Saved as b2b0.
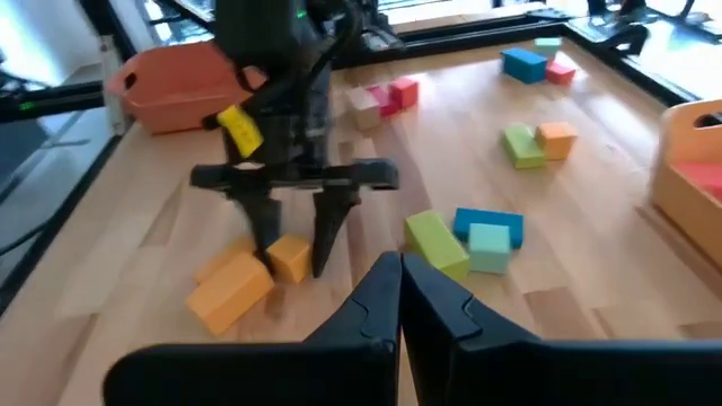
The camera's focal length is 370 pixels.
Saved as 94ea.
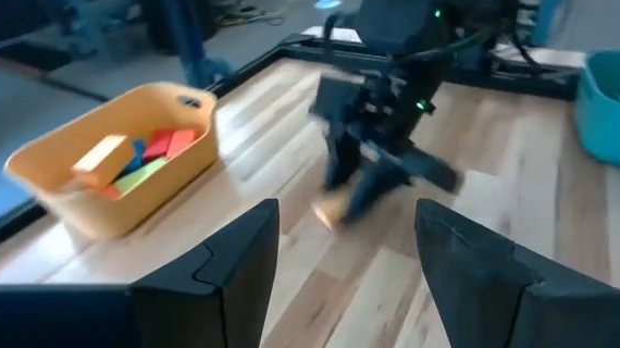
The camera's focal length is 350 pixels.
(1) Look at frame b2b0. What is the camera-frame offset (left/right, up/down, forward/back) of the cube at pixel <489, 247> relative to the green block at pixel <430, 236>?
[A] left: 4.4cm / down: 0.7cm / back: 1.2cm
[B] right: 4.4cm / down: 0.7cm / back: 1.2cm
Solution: B
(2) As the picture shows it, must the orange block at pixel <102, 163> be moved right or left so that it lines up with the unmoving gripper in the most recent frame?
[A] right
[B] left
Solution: A
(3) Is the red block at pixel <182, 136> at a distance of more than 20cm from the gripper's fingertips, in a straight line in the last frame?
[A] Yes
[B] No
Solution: A
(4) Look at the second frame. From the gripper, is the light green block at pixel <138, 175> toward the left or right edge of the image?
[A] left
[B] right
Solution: A
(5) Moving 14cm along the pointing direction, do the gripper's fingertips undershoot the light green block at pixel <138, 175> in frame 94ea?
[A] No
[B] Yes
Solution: B
